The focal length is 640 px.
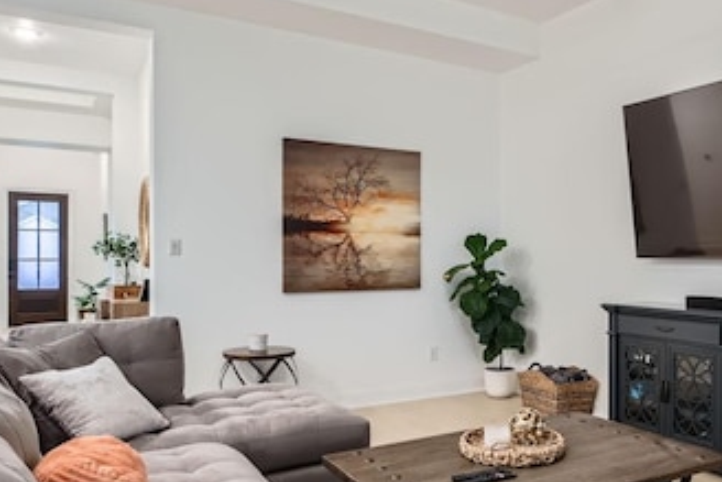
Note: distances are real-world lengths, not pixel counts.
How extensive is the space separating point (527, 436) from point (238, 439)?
3.80 feet

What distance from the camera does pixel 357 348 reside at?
4.96 m

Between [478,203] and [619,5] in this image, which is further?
[478,203]

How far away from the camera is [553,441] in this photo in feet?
7.43

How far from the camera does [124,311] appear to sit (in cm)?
556

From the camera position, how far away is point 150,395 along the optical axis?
317 cm

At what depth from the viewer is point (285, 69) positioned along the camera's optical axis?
4797mm

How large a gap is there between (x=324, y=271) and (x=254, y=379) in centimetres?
90

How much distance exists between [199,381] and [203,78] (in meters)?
2.04

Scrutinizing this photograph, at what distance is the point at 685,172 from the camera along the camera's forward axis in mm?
3526

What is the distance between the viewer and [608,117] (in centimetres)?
429

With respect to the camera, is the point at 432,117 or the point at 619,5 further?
the point at 432,117

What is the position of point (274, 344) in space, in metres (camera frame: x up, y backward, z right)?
(-0.74, -4.72, -0.58)

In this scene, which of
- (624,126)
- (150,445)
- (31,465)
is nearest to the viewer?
(31,465)

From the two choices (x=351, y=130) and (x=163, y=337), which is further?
(x=351, y=130)

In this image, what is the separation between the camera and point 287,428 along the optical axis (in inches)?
109

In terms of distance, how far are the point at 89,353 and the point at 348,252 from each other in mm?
2205

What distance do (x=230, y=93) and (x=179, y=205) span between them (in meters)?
0.85

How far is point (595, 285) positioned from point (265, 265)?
2.38 meters

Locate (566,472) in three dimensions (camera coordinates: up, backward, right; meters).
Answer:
(-0.80, -2.08, 0.71)

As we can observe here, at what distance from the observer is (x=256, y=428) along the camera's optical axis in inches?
108

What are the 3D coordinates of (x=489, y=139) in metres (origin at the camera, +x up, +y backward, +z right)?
(0.88, -5.45, 1.14)

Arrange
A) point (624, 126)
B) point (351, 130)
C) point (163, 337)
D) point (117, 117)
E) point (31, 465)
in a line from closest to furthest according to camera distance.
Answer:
point (31, 465)
point (163, 337)
point (624, 126)
point (351, 130)
point (117, 117)
